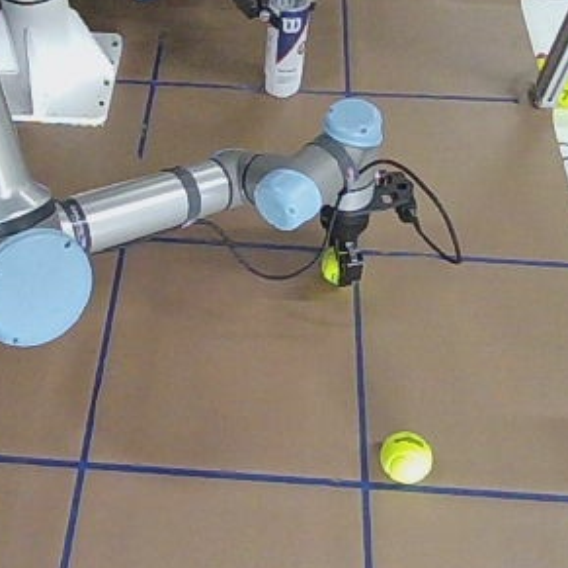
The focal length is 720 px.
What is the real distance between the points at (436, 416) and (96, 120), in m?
0.830
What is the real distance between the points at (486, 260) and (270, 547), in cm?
60.7
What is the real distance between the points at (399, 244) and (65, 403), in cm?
61.7
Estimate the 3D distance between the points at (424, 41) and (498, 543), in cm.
104.4
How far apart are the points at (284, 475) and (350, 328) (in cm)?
26.5
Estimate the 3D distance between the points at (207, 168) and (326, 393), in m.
0.386
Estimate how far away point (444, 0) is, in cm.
163.6
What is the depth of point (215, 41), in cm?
155.9
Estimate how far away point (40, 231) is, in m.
0.662
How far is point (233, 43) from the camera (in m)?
1.556
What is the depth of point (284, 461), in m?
1.024
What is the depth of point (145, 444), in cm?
103.9
